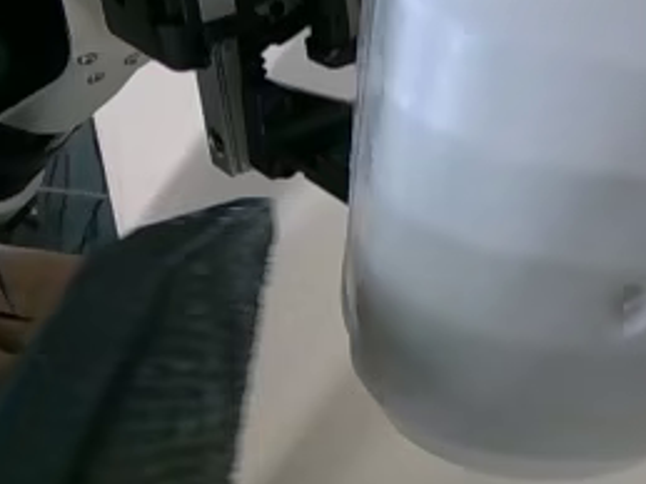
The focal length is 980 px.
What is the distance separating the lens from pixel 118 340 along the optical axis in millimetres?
71

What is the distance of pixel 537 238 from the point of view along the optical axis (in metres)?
0.087

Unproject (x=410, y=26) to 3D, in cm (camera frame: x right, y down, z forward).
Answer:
(0.8, -2.0, 9.1)

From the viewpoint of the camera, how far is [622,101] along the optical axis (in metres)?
0.083

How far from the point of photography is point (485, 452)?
3.98 inches

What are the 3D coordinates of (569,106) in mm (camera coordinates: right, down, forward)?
(22, -12, 84)

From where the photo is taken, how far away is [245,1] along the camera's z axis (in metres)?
0.188

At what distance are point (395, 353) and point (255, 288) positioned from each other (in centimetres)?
1.6

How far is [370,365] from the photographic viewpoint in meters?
0.106

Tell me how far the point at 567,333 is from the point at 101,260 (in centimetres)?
4.2

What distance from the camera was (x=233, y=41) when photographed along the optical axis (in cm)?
19.0

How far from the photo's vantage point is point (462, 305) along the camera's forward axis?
9.3 cm

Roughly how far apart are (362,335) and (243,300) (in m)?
0.016

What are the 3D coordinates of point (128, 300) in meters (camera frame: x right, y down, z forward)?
(-0.014, 0.004, 0.075)

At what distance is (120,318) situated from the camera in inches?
2.88
